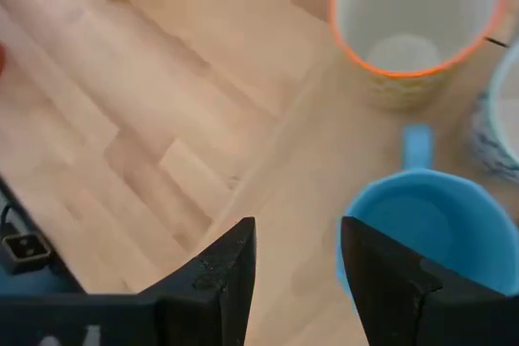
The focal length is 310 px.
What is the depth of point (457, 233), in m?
0.238
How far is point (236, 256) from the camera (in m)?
0.074
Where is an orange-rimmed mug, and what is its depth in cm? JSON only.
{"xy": [407, 38], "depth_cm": 26.2}
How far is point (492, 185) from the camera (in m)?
0.240
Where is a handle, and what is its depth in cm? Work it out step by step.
Position in the image: (416, 133)
Endpoints: (404, 147), (432, 147)
Size in the image = 432 − 404 = 28 px
Actual size ≈ 1.5 cm
Depth = focal length × actual size ÷ size in the image = 310 × 1.5 ÷ 28 = 16.6 cm
